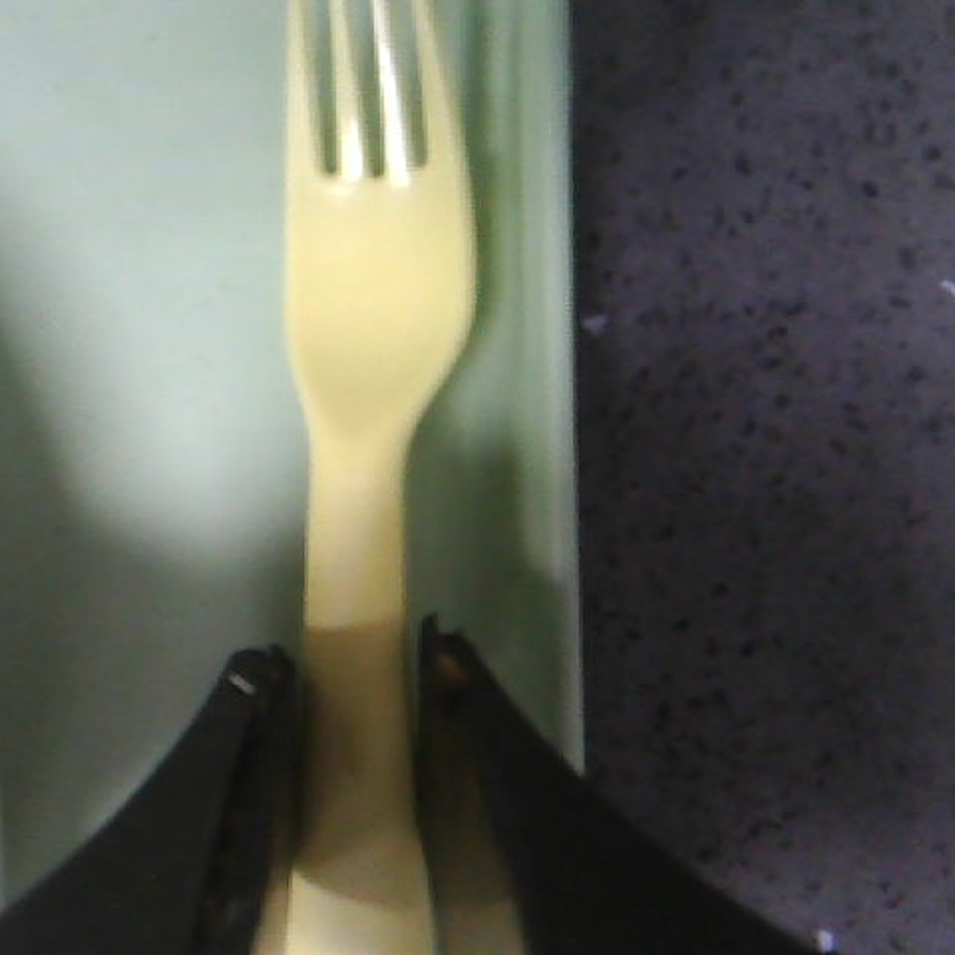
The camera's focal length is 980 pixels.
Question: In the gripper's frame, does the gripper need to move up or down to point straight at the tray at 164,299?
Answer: Go up.

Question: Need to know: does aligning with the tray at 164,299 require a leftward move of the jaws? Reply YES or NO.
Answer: YES

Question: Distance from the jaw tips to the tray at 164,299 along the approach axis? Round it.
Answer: About 0.03 meters along the axis.

